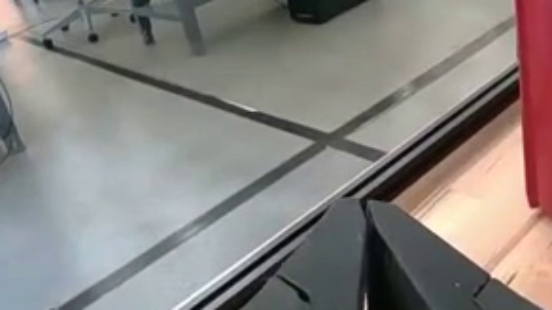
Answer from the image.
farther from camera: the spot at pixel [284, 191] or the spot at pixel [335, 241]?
The spot at pixel [284, 191].
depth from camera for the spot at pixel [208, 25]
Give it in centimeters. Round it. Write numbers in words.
Three hundred ninety-seven centimetres.
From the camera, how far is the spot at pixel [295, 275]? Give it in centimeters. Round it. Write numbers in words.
Eight centimetres.
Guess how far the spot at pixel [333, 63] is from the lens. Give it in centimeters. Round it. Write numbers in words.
Three hundred centimetres.
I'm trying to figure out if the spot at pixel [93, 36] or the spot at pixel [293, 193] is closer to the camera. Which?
The spot at pixel [293, 193].
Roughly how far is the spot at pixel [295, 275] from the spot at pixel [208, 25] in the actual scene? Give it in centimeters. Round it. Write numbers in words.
Four hundred one centimetres.
